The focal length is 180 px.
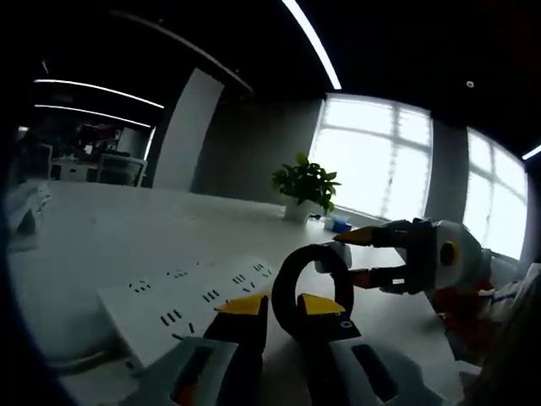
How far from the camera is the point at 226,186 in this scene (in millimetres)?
3021

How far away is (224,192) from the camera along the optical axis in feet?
10.016

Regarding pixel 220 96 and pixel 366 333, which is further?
pixel 220 96

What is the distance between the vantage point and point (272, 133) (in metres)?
2.648

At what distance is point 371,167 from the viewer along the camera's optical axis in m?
2.038

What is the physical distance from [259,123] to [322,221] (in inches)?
88.69

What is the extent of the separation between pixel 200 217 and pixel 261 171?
7.663 feet

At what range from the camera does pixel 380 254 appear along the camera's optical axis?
2.039 feet

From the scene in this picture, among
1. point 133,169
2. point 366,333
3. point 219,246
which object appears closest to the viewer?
point 366,333

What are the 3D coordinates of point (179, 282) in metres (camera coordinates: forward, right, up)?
(0.142, -0.093, -0.066)

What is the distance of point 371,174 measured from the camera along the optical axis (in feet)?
6.706

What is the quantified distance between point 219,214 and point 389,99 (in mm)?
2666

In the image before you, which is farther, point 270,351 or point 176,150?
point 176,150

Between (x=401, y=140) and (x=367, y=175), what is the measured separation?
71.8cm

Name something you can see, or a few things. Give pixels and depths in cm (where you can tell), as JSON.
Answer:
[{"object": "potted plant", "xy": [305, 182], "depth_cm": 90.7}, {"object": "white charger", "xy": [346, 254]}, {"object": "pale pillar", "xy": [187, 127], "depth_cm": 234.8}, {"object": "white power strip", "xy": [182, 305], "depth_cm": 11.3}, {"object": "coiled black cable", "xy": [292, 262]}, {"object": "white desk", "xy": [109, 245]}]

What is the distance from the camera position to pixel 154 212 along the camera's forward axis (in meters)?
0.379

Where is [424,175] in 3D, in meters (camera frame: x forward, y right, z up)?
(1.669, 1.874, 0.473)

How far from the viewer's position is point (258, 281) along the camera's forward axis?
0.622 feet
